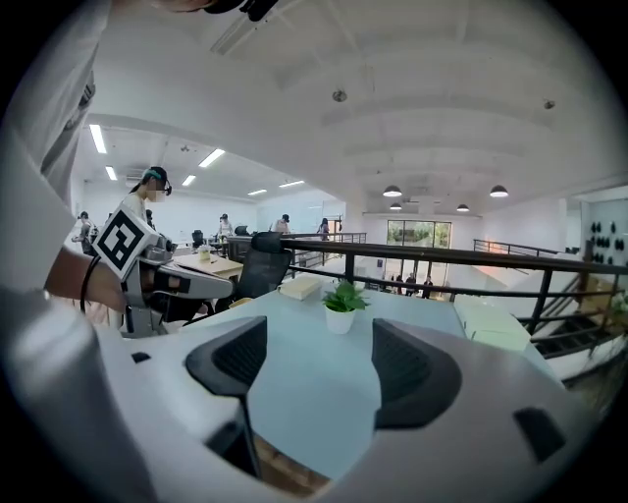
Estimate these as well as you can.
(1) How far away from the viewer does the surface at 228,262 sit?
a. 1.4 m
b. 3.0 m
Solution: a
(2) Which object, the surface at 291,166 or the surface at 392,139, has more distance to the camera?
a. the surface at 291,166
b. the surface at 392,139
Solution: b
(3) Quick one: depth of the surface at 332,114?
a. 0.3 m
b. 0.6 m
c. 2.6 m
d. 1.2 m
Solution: c
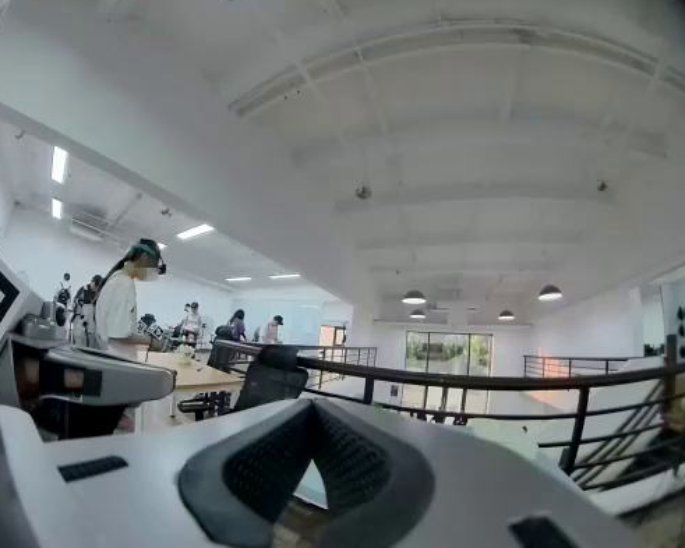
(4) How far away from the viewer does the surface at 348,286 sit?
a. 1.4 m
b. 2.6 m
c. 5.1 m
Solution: c
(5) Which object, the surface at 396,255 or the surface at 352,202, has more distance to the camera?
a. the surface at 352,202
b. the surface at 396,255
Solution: b
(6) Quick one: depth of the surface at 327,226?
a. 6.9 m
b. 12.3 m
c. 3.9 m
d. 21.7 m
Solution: c
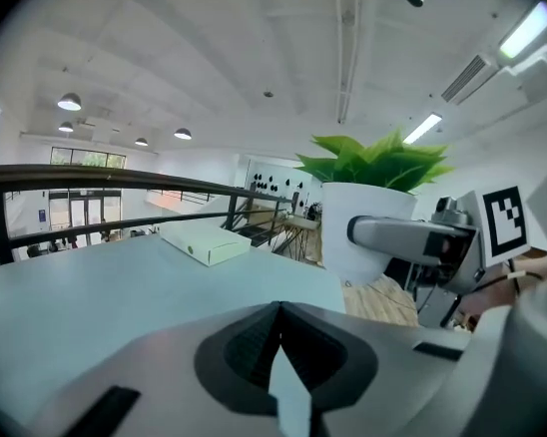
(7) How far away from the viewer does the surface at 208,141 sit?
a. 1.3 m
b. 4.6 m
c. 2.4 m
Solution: b
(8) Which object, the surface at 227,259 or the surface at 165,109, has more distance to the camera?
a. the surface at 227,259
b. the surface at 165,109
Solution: b
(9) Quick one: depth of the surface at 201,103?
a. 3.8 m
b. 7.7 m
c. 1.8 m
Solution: a
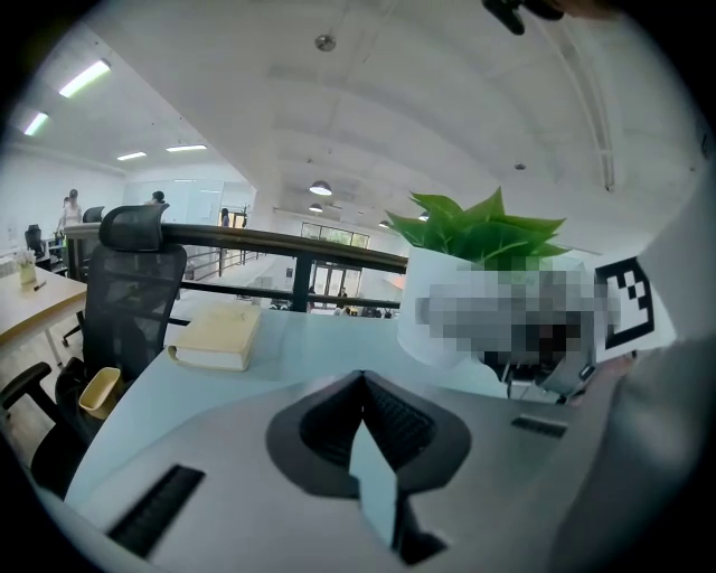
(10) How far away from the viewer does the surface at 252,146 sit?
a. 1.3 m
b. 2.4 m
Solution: b
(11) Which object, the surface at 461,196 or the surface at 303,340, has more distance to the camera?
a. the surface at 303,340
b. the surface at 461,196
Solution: b
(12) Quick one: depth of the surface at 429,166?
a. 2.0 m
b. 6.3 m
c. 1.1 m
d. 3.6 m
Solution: d
